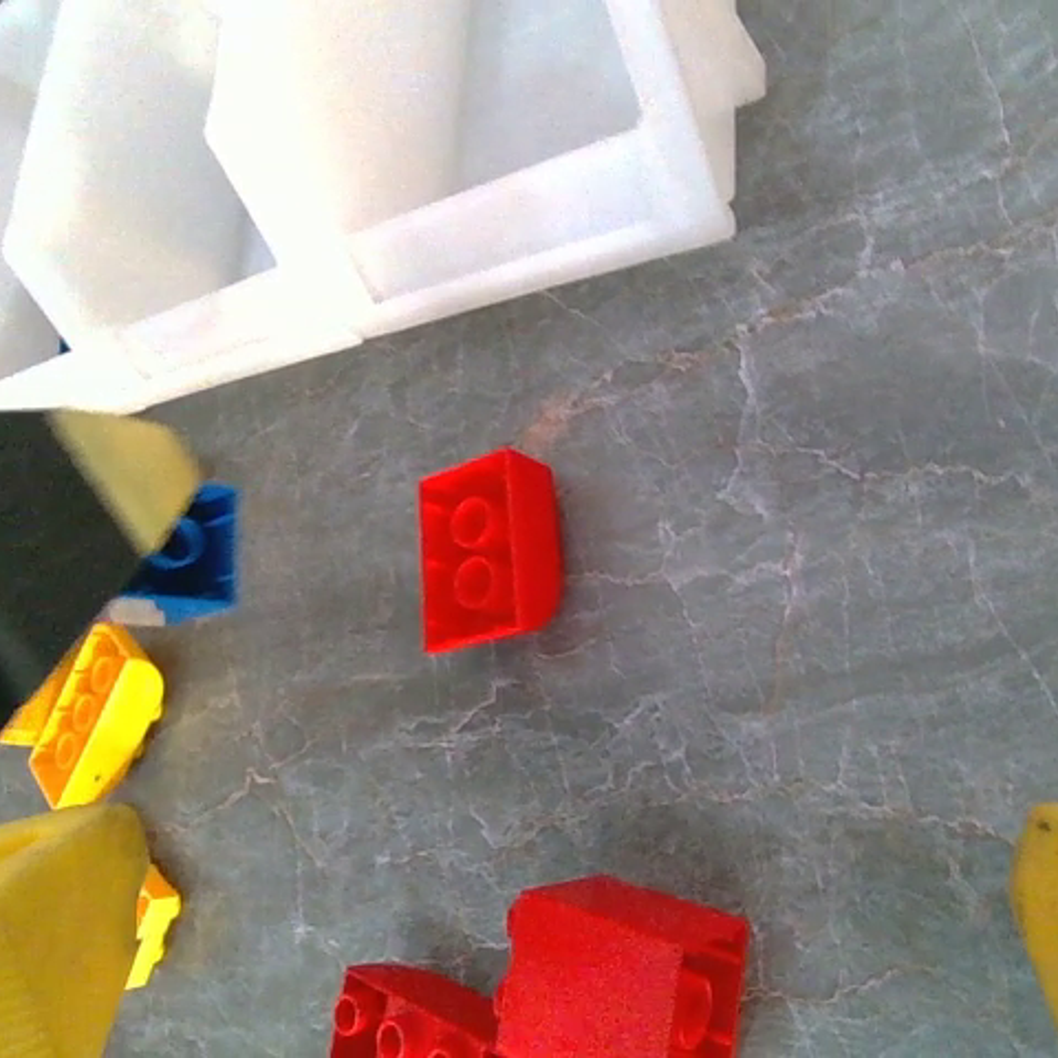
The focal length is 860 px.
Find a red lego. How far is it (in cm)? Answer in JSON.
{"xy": [492, 567], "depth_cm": 21.5}
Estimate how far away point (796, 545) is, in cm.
19.4
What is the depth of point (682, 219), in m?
0.192
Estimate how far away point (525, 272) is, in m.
0.217
